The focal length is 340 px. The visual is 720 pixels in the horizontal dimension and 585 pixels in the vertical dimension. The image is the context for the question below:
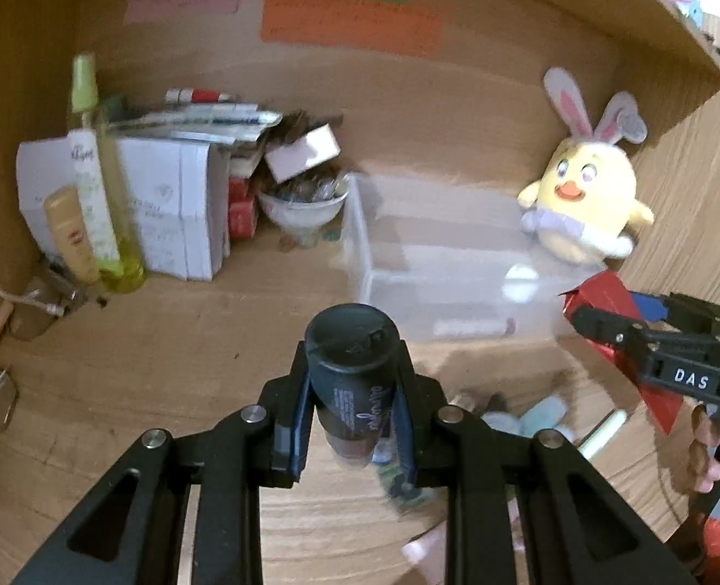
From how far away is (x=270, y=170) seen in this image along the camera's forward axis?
323mm

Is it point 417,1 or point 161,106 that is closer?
point 417,1

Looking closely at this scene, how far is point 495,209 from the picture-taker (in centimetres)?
36.7

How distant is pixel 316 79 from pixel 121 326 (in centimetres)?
33.2

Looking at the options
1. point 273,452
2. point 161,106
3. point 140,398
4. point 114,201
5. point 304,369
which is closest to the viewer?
point 273,452

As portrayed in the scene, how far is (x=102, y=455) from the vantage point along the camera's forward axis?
6.03 inches

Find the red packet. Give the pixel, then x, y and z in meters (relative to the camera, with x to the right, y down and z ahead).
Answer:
[603, 290], at (0.167, 0.002, 0.186)

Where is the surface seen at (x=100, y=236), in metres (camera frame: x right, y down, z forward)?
(-0.224, -0.044, 0.222)

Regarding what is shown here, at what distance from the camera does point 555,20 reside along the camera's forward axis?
11.11 inches

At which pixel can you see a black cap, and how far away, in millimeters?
[353, 344], 87 millimeters

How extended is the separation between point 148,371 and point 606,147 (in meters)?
0.560

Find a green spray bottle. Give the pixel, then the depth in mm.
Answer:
(98, 176), 190 mm

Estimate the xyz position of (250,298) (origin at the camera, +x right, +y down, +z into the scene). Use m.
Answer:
(-0.098, 0.006, 0.289)

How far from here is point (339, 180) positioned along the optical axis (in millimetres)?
352

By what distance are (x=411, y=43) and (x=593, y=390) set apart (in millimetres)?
423

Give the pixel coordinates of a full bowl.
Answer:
(304, 209)

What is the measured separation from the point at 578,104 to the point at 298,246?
0.431 meters

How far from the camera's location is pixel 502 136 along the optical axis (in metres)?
0.405

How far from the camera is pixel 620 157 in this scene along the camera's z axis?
31.6cm

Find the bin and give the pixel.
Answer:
(369, 241)

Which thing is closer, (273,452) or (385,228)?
(273,452)

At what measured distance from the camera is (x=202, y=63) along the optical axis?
0.934 ft
